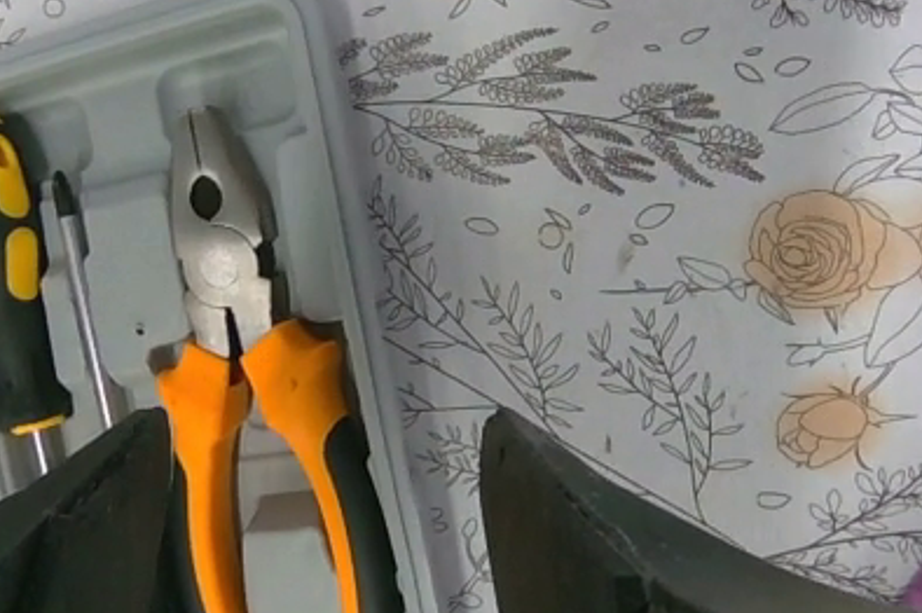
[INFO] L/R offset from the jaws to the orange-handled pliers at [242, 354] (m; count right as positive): -0.020
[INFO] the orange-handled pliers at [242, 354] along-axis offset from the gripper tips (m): 0.053
